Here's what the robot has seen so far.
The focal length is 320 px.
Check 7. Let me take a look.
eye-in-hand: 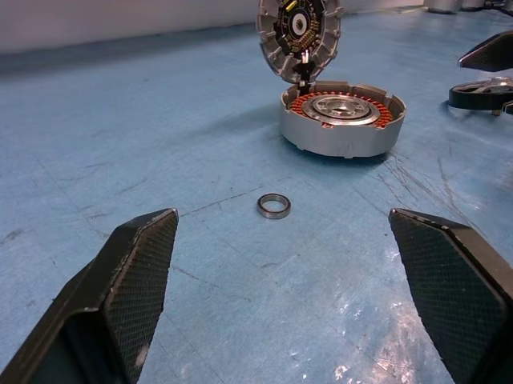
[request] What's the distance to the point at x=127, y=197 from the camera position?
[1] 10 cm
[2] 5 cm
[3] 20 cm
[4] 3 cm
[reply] [3] 20 cm
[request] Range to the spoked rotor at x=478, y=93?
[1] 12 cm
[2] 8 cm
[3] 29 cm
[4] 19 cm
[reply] [3] 29 cm
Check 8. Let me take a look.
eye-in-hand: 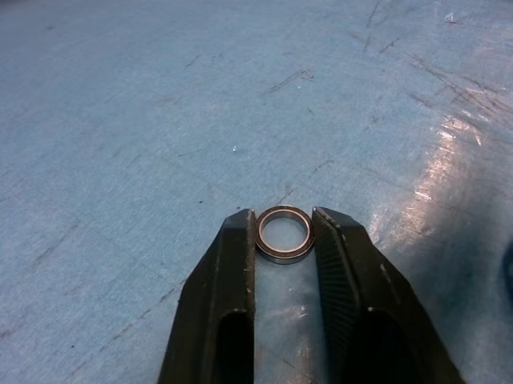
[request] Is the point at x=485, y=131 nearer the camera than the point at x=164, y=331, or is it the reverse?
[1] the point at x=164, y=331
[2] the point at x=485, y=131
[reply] [1] the point at x=164, y=331
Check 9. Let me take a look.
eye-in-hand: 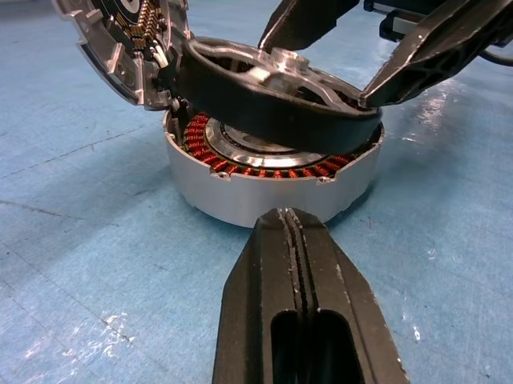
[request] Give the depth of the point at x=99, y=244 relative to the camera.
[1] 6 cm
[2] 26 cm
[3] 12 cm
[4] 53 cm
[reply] [3] 12 cm
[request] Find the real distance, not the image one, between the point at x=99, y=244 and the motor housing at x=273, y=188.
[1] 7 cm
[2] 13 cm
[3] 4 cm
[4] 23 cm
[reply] [1] 7 cm
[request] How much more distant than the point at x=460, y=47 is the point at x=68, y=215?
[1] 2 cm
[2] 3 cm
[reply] [2] 3 cm
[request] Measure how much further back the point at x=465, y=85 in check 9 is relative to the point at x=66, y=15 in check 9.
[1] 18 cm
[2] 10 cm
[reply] [1] 18 cm
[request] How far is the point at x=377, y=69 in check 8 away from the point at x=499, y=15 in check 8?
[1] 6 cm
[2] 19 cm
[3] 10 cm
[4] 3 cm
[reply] [3] 10 cm
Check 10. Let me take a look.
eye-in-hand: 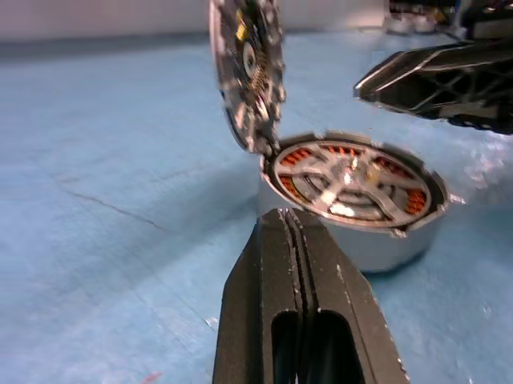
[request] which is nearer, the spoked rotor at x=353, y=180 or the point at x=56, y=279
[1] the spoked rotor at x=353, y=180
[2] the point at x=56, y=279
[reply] [2] the point at x=56, y=279
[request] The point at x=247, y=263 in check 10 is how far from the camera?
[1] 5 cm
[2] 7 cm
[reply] [2] 7 cm
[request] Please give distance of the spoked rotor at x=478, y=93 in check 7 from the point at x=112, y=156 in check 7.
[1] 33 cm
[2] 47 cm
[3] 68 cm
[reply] [1] 33 cm
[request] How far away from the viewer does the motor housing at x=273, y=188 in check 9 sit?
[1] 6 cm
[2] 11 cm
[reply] [2] 11 cm
